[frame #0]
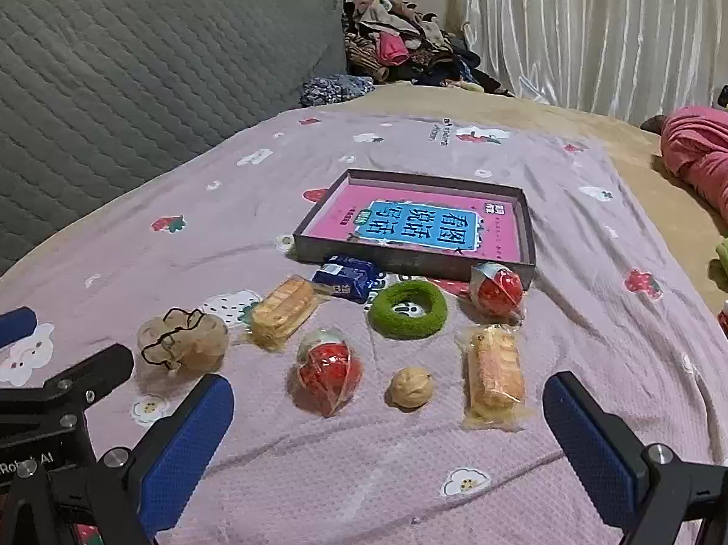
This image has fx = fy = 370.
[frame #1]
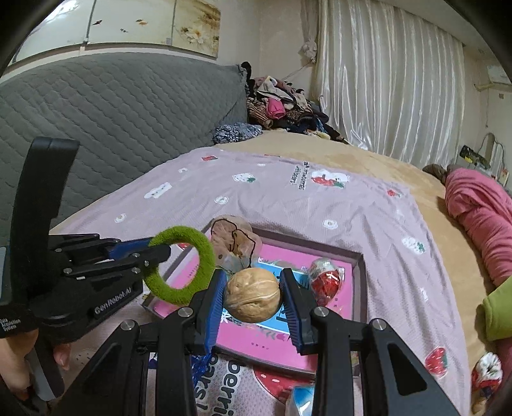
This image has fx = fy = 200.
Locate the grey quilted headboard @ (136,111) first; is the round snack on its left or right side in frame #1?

right

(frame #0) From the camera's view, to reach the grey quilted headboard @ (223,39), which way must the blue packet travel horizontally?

left

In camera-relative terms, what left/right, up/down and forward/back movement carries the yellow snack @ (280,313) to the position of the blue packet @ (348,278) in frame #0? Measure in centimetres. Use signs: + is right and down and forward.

5.8, -3.2, 6.5

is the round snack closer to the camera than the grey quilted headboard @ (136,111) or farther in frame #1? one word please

closer

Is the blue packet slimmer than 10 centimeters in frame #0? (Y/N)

Y

